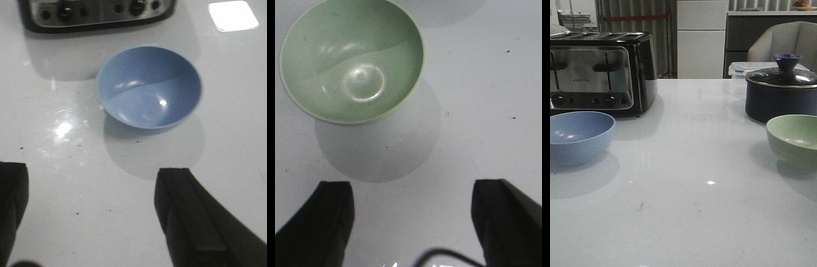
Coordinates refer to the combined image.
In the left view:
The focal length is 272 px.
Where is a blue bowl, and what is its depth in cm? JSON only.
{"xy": [149, 86], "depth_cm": 40.8}
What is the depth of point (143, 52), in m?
0.39
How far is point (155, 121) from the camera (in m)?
0.39
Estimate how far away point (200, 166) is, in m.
0.35
